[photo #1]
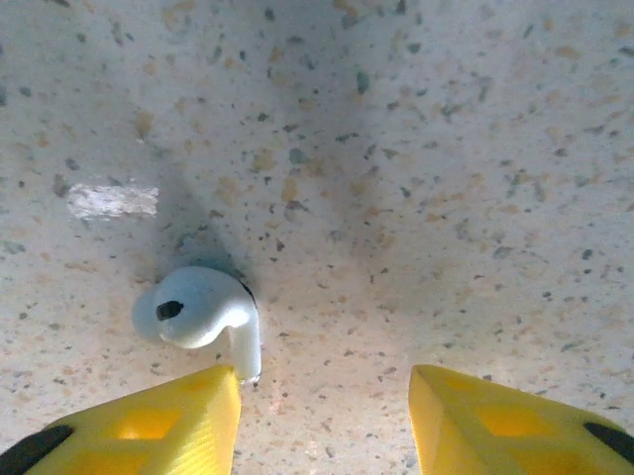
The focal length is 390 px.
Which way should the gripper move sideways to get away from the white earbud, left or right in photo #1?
Right

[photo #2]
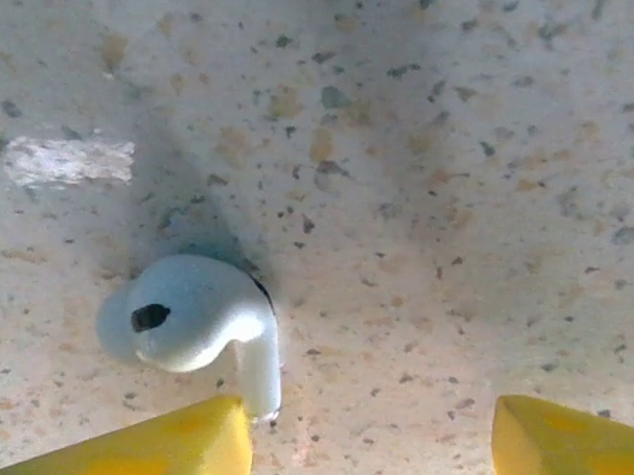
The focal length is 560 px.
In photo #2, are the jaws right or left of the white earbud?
Right

